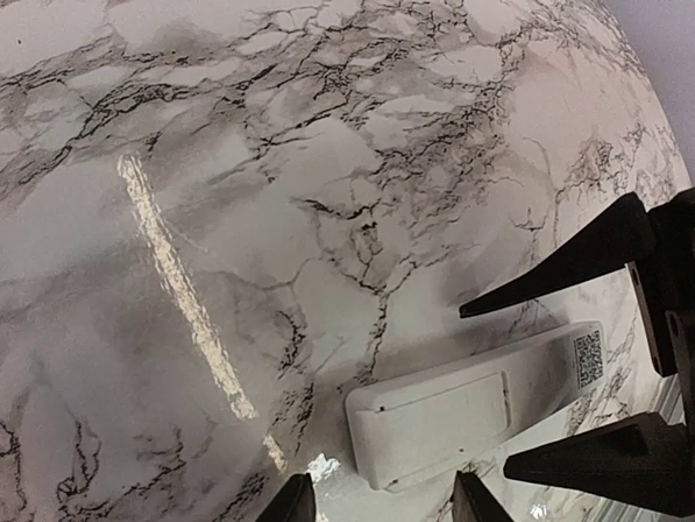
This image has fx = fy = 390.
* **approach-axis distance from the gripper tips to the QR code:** 3.5 in
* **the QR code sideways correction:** 4.1 in right
